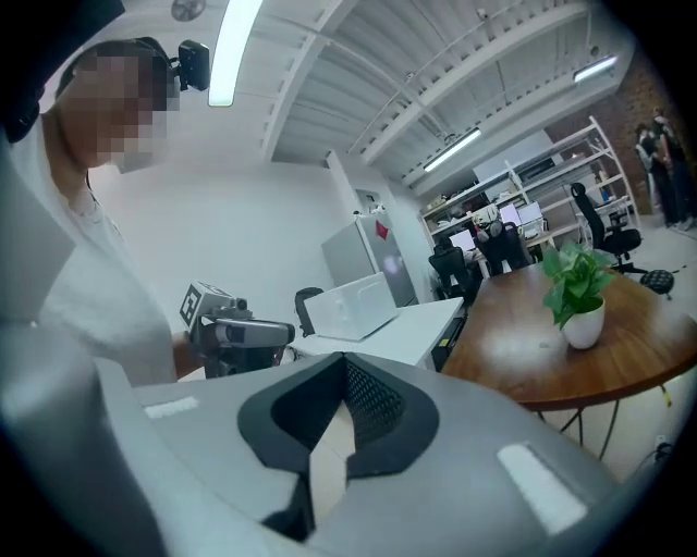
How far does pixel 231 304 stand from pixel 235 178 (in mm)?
1798

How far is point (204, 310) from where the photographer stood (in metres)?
0.195

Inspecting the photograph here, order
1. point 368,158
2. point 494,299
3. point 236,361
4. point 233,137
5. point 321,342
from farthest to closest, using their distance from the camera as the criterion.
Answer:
point 368,158, point 233,137, point 321,342, point 494,299, point 236,361

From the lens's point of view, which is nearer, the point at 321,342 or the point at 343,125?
the point at 321,342

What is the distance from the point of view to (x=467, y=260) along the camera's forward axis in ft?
6.815

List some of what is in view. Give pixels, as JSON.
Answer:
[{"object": "plant", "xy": [577, 293]}]

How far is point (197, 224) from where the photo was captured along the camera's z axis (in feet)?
3.585

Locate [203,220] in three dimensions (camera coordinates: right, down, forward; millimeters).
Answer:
(-1237, -468, 1127)

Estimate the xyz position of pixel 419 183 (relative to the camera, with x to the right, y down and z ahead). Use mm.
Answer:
(1780, -2204, 3507)

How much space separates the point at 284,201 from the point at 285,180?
33.6cm

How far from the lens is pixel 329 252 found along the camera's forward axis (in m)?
1.596

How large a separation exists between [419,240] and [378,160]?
1677 mm

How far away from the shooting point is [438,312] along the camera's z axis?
0.669m

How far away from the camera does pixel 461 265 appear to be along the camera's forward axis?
6.431ft

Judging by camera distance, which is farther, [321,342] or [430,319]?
[321,342]

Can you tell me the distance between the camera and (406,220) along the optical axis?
2853 millimetres

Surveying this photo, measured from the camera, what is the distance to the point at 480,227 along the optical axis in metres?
1.398

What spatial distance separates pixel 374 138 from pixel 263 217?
6.655 feet
